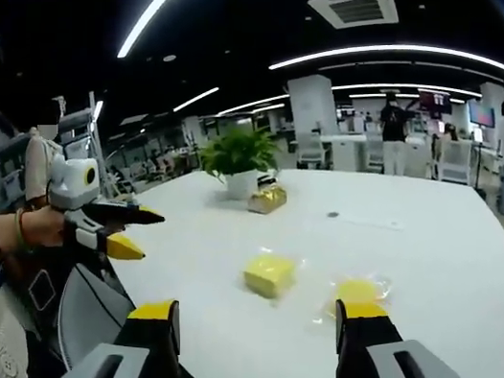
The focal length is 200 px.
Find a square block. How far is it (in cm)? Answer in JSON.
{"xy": [269, 273], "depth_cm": 38.6}
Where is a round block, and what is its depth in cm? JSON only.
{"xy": [359, 292], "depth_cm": 29.2}
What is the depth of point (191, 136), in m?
5.323
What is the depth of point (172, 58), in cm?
274.9
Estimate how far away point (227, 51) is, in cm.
300.9
